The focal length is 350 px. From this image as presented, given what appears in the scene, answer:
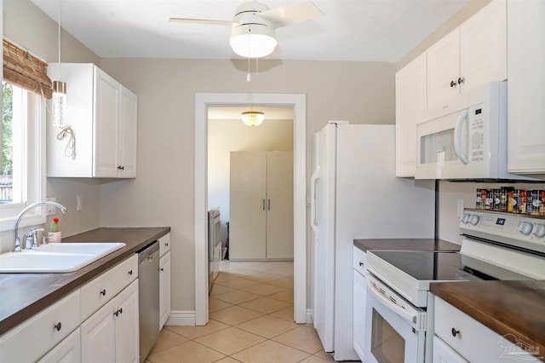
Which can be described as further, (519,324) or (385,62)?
(385,62)

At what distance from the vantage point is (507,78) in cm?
152

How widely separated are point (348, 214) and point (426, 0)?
149cm

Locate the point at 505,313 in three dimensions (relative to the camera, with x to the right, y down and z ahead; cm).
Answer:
(75, 42, 113)

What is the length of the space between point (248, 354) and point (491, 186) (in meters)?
2.06

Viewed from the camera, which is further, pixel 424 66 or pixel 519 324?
pixel 424 66

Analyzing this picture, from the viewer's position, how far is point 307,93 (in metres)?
3.31

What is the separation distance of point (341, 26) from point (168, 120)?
171cm

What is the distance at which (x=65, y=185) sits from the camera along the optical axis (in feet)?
8.55

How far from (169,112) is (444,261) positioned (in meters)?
2.55

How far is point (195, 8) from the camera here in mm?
2320

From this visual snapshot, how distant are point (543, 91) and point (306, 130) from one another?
2.10 m

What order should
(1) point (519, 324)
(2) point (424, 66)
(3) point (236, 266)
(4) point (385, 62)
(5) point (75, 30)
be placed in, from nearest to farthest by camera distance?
1. (1) point (519, 324)
2. (2) point (424, 66)
3. (5) point (75, 30)
4. (4) point (385, 62)
5. (3) point (236, 266)

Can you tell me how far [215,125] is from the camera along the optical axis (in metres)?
6.34

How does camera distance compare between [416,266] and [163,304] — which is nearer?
[416,266]

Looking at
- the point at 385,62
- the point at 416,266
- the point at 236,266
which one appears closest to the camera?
the point at 416,266

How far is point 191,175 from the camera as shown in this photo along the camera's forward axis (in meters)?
3.27

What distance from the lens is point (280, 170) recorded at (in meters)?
5.79

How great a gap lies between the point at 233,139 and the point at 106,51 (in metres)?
3.40

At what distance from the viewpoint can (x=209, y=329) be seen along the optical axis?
315 cm

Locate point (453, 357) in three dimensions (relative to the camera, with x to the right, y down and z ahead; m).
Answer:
(0.68, 0.66, 1.32)

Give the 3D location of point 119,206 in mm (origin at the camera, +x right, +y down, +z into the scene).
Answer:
(-1400, 230, 3223)

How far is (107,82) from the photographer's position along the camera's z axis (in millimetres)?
2572
